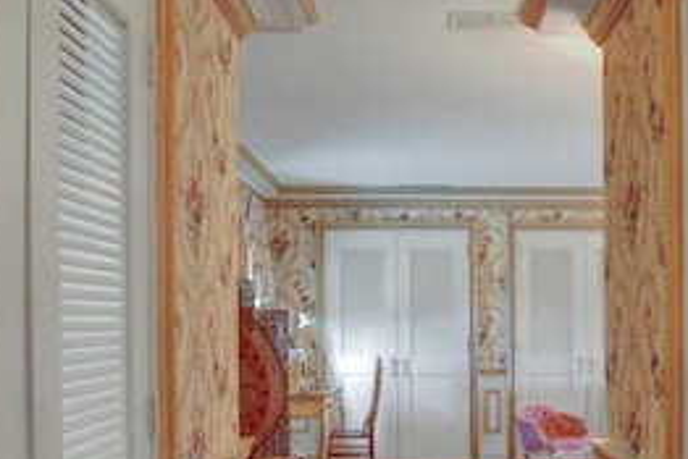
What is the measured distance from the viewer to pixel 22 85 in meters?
1.45

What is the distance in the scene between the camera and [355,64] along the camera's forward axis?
391 centimetres

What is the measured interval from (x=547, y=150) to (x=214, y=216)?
3.64 meters

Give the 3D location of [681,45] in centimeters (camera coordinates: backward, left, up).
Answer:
(-205, -84, 45)

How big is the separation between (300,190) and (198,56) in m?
4.99

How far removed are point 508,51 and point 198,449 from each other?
221 centimetres

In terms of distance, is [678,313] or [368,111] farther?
[368,111]

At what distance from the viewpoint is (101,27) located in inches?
73.2

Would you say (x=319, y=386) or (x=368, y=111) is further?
(x=319, y=386)

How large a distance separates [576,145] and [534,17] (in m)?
2.70

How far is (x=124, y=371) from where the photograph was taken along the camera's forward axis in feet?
6.18

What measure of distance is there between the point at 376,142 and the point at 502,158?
106cm

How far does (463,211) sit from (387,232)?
28.5 inches

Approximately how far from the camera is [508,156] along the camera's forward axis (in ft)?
19.7

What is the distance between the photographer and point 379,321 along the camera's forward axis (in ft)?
24.8

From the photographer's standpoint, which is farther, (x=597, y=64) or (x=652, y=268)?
(x=597, y=64)

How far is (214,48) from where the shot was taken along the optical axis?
2.77 meters

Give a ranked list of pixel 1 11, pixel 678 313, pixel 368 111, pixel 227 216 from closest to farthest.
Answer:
pixel 1 11
pixel 678 313
pixel 227 216
pixel 368 111

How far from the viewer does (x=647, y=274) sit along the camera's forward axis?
230 centimetres

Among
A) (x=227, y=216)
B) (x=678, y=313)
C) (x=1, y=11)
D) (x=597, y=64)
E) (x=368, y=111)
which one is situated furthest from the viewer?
(x=368, y=111)

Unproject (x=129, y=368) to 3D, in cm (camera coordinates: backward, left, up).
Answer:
(-191, 47, -32)

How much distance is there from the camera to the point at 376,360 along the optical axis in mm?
7453

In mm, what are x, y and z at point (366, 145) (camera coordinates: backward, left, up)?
(-5740, -175, 547)
